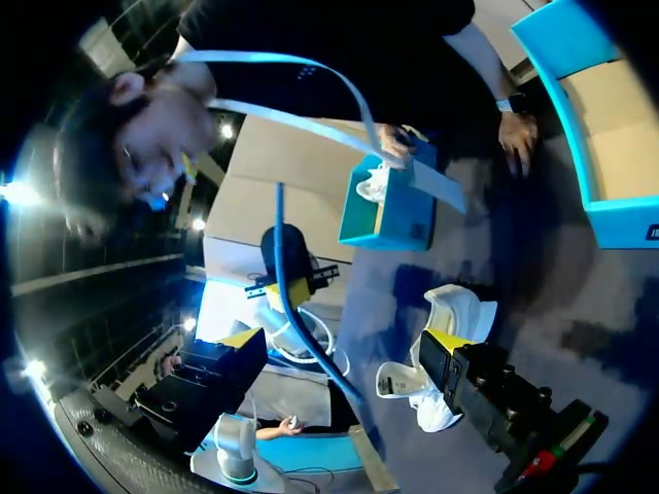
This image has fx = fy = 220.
Say the depth of the spot at (x=507, y=223). Use inches. Number only. 11.6
Which sits closer to the camera, the spot at (x=287, y=162) or the spot at (x=471, y=132), in this frame? spot at (x=471, y=132)
Give me the range from the camera to the spot at (x=349, y=346). Use inches. Number only. 35.6
Find the depth of the spot at (x=397, y=221). Use inches. Number only. 19.1
Are the camera and the spot at (x=319, y=165) separated by more than 60 in? Answer yes or no. Yes.
100 in — is the spot at (x=254, y=144) closer than that to the camera? Answer yes or no. Yes.
Straight-line distance, the spot at (x=507, y=223) to the spot at (x=349, y=346) (inches)? Number only. 31.9
